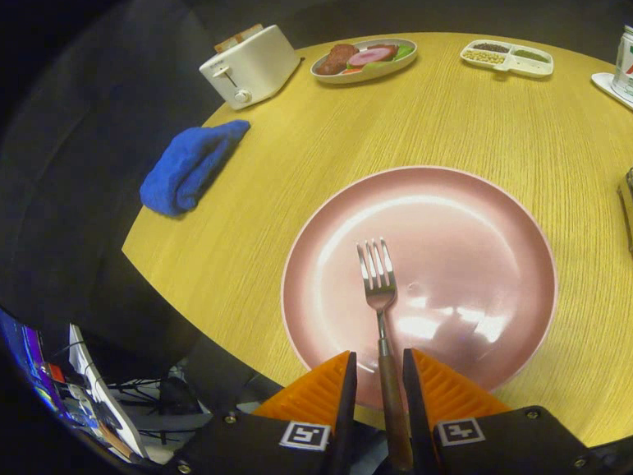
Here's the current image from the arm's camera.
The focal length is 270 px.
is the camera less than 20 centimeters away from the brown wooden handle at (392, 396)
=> yes
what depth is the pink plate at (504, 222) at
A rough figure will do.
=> 15 centimeters
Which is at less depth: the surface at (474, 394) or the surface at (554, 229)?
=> the surface at (474, 394)
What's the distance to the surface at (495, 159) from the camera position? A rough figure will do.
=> 19 centimeters
